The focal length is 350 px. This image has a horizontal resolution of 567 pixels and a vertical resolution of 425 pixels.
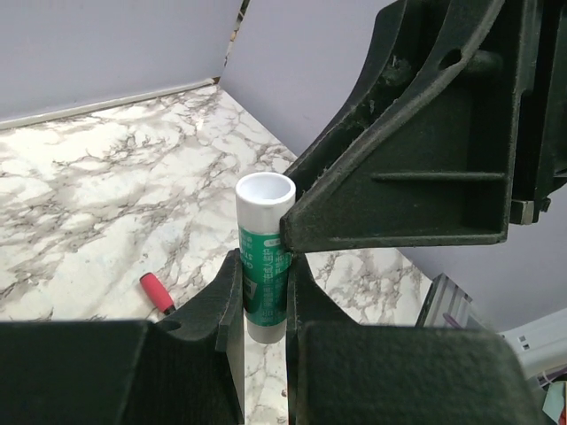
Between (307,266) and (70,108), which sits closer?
(307,266)

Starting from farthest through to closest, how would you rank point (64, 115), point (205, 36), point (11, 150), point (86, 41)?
1. point (205, 36)
2. point (64, 115)
3. point (86, 41)
4. point (11, 150)

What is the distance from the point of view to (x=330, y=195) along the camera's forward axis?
4.35 inches

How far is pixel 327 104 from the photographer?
2.584ft

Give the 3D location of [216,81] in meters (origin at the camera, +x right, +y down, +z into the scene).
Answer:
(-0.185, -0.357, 0.914)

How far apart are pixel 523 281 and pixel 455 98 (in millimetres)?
766

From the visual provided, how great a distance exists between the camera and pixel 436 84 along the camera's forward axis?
11.1 centimetres

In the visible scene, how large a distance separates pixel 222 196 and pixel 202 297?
1.864 ft

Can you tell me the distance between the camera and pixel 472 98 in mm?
124

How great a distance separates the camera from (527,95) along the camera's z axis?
12.1cm

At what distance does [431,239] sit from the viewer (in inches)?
4.83

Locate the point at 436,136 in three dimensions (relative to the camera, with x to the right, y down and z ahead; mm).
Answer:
(53, -28, 121)

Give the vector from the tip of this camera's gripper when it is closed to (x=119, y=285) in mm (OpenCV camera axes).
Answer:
(-217, 73, 313)

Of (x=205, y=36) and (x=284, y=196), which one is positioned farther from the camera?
(x=205, y=36)

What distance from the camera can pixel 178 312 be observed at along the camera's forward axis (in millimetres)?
84

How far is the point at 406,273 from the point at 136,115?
2.140 feet

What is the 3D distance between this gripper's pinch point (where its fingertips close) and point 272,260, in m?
0.031

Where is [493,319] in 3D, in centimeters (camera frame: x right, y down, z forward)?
(47.9, 23.8, 79.8)

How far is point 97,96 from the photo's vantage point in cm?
64.8

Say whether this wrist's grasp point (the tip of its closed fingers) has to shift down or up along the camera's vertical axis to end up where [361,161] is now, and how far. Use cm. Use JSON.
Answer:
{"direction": "up", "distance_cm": 3.7}

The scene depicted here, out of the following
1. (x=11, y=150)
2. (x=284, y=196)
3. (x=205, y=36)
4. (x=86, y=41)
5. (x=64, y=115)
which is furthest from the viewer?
(x=205, y=36)

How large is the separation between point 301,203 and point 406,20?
10.1cm

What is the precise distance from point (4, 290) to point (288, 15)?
28.04 inches

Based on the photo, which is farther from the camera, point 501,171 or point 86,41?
point 86,41

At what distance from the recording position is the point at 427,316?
2.346ft

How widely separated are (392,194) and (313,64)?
28.60 inches

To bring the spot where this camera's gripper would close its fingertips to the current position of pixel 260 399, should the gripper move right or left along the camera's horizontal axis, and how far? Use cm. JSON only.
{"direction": "left", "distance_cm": 2.8}
